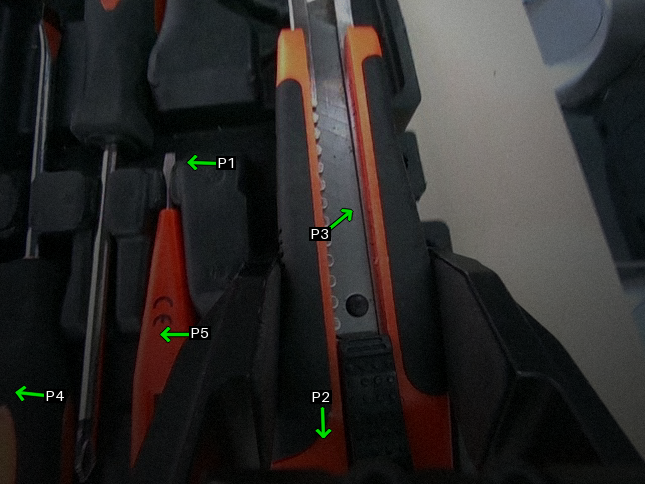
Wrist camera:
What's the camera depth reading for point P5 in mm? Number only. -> 103
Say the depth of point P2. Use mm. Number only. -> 82
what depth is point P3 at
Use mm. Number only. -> 106
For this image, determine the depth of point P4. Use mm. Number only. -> 102
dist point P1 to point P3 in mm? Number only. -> 50
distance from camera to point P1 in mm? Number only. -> 117
